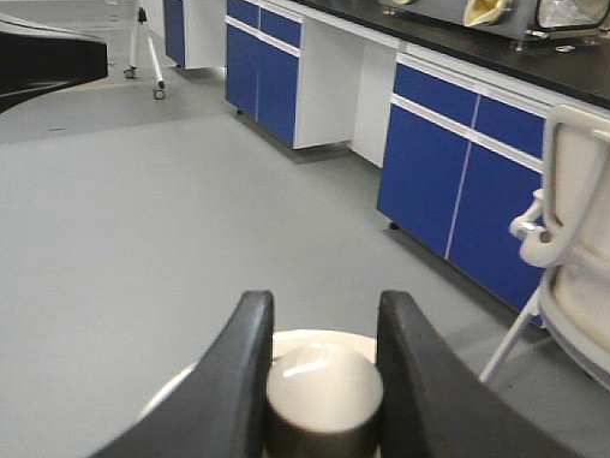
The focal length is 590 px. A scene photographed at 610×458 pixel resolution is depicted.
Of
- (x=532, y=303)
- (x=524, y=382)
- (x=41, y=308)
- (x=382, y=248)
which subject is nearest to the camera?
(x=532, y=303)

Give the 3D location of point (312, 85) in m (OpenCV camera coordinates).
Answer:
(0.034, -0.646, 2.637)

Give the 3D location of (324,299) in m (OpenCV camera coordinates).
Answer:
(0.063, 0.225, 1.886)

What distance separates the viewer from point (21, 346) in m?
1.635

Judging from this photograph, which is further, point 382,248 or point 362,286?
point 382,248

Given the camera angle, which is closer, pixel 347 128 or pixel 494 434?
pixel 494 434

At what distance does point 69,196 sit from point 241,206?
684mm

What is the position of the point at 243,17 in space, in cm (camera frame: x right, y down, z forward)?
(-31.1, -105.9, 291.6)

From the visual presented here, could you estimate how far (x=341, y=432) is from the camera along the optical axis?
9.9cm

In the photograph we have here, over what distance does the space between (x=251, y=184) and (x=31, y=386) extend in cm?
130.5

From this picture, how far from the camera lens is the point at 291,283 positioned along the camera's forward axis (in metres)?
1.961

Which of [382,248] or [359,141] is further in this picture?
[359,141]

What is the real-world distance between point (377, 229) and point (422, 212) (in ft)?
1.020

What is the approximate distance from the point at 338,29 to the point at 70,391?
1.802 metres

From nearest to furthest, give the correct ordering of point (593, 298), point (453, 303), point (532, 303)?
1. point (593, 298)
2. point (532, 303)
3. point (453, 303)

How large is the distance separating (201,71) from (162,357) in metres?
2.876

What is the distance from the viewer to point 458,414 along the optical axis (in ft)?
0.260

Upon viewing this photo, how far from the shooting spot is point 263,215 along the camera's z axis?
2349mm

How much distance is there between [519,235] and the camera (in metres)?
1.204

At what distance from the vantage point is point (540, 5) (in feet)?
5.542

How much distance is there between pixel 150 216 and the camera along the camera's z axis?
7.528 feet

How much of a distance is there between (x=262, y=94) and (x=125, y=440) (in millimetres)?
2929

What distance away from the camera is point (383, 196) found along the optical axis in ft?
7.259
